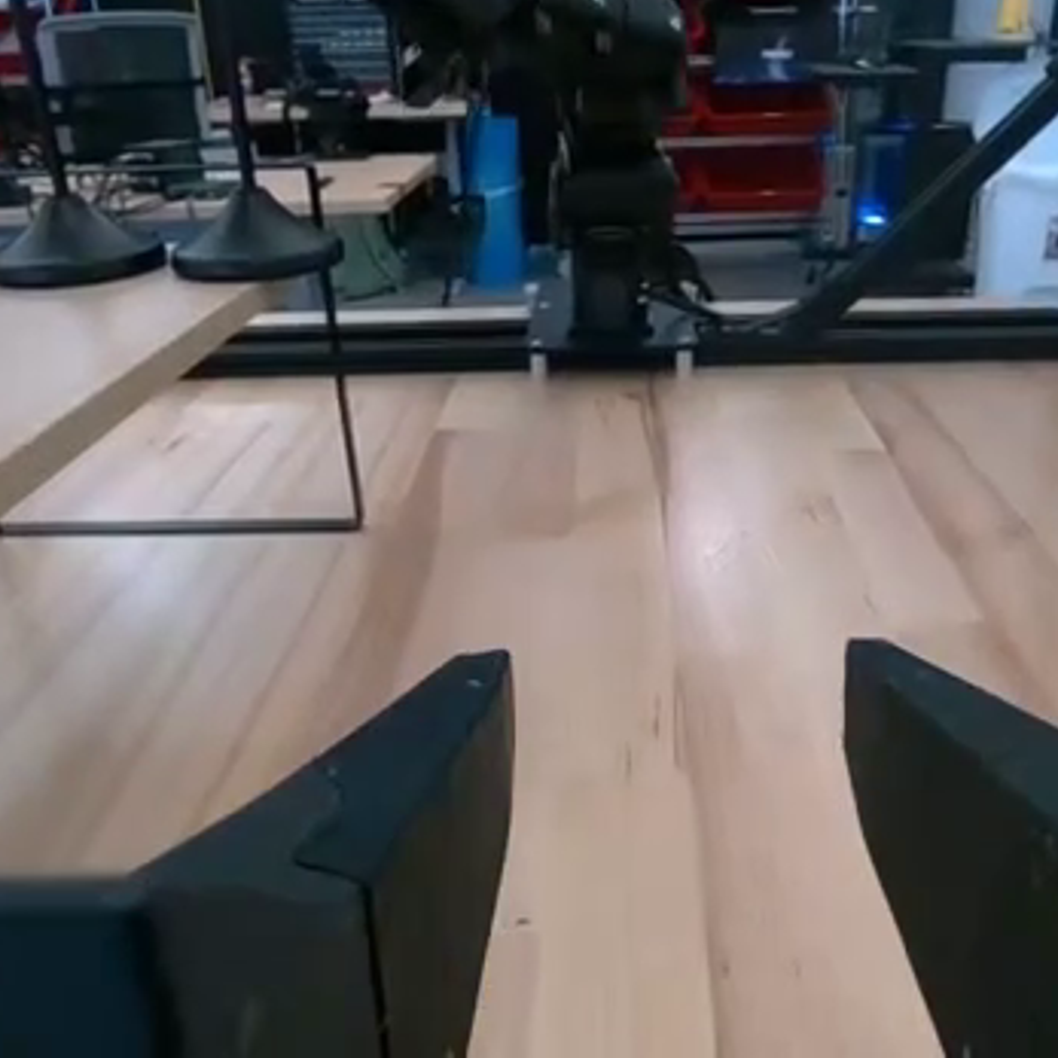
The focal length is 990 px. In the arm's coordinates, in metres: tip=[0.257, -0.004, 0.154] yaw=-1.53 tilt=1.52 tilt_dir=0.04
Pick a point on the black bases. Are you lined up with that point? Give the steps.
Black bases: at (74, 242)
Going straight down, the gripper lands: below the picture
Offset right in the picture ≈ -0.216 m
Offset up in the picture ≈ 0.303 m
Picture right, in the arm's axes = (cos(yaw), sin(yaw)) = (cos(-1.53), sin(-1.53)) = (0.041, -0.999)
Picture up, in the arm's axes = (-sin(yaw), cos(yaw)) = (0.999, 0.041)
Move = offset right × picture right + offset up × picture up = -0.216 × (0.041, -0.999) + 0.303 × (0.999, 0.041) = (0.294, 0.228) m
New position = tip + move = (0.257, -0.004) + (0.294, 0.228) = (0.551, 0.224) m
Distance to move = √(0.294² + 0.228²) = 0.372 m
Lined up (within 0.02 m)? 0.372 ≥ 0.02, so no
